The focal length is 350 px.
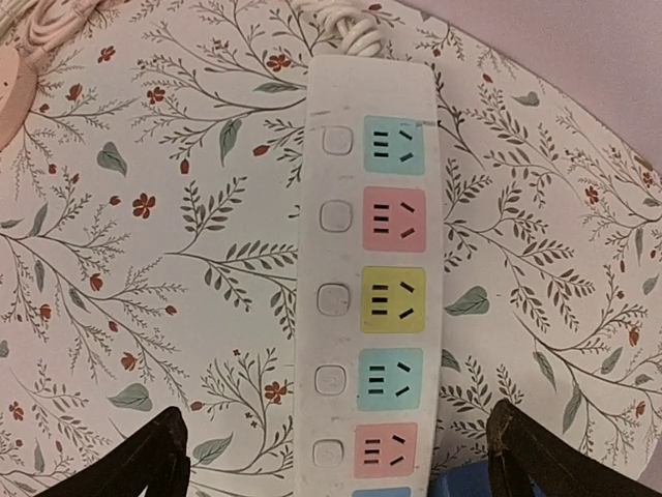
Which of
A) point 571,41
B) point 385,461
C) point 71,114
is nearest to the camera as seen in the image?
point 385,461

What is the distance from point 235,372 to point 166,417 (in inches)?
4.52

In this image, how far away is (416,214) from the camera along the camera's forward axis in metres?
0.183

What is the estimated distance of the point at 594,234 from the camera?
0.223 m

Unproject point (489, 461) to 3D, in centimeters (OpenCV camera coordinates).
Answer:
(4.8, 6.5, 8.6)

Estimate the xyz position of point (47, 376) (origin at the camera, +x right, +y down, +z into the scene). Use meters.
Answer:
(-0.205, 0.093, 0.184)

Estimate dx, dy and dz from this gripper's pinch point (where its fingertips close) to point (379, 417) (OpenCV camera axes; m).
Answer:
(0.023, 0.037, 0.076)

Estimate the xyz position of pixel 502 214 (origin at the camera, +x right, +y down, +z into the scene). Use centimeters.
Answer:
(11.4, -2.1, 21.9)

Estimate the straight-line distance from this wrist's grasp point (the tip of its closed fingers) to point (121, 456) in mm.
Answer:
59

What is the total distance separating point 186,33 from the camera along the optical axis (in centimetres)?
22.0

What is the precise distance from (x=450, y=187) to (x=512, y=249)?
60mm

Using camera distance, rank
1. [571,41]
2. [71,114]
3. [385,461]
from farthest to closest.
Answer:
[71,114] → [571,41] → [385,461]

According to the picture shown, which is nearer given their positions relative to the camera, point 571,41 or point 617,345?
point 571,41

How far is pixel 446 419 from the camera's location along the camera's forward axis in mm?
200

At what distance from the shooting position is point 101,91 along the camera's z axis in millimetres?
211

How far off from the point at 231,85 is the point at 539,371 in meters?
0.291

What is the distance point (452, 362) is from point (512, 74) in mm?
224

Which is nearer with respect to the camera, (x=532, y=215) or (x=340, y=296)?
(x=340, y=296)

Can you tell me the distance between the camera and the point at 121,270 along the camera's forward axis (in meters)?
0.198

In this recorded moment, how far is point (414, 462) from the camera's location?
166mm

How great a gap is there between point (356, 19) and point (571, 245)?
22.9 cm

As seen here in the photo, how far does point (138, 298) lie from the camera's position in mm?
196

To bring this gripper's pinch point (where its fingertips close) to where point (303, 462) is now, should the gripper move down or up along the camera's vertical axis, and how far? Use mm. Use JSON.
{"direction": "down", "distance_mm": 62}

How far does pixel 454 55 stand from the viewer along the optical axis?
0.232 metres

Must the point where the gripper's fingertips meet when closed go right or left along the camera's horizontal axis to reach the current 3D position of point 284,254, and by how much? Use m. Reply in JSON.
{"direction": "left", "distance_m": 0.029}

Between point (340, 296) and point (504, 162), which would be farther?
point (504, 162)

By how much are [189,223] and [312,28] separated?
165 mm
